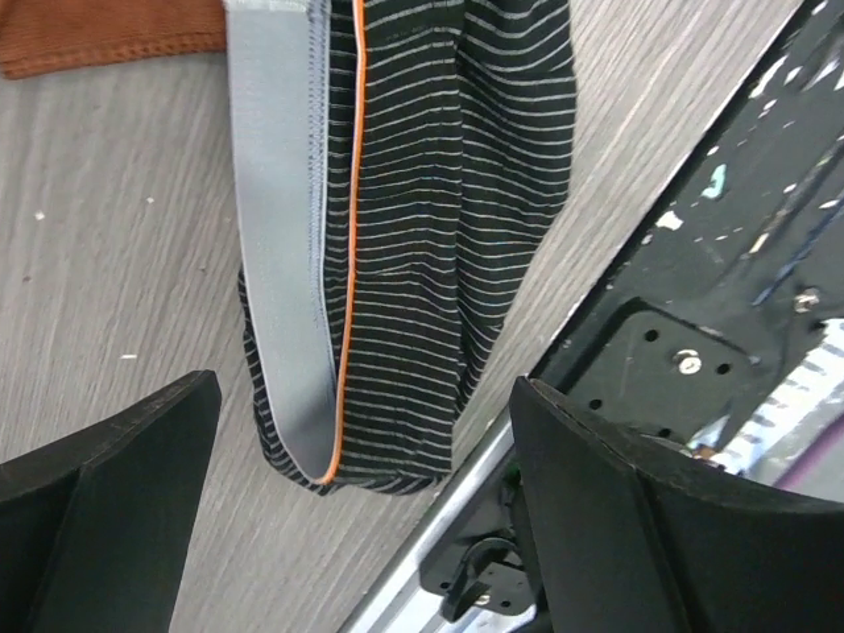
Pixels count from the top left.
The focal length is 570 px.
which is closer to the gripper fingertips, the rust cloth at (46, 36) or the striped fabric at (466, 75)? The striped fabric
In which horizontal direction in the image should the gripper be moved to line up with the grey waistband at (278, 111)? Left
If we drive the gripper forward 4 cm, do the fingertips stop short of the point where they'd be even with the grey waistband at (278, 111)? Yes
